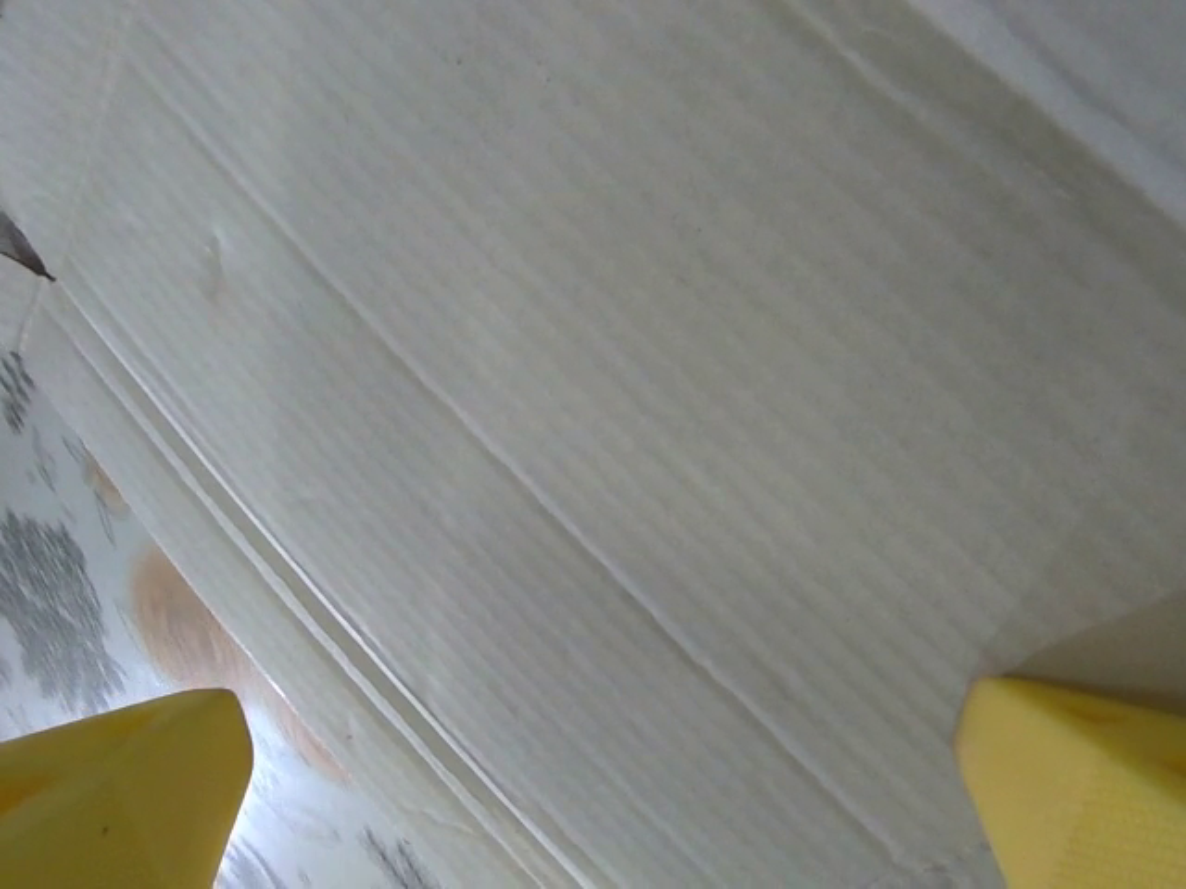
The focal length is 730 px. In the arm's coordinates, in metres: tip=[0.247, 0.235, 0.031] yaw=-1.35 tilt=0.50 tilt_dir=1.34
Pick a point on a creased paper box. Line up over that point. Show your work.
Creased paper box: at (612, 371)
Where the gripper would land: (664, 647)
Gap right in the image ~ -0.008 m
Gap up in the image ~ 0.043 m
Image right, in the arm's axes = (cos(yaw), sin(yaw)) = (cos(-1.35), sin(-1.35)) = (0.219, -0.976)
Image up, in the arm's axes = (-sin(yaw), cos(yaw)) = (0.976, 0.219)
Move = gap right * image right + gap up * image up = -0.008 * (0.219, -0.976) + 0.043 * (0.976, 0.219) = (0.040, 0.017) m
Target = tip + move = (0.247, 0.235) + (0.040, 0.017) = (0.287, 0.252) m
Distance to move = sqrt(0.040**2 + 0.017**2) = 0.043 m
Lined up already (within 0.02 m)? 0.043 >= 0.02, so no
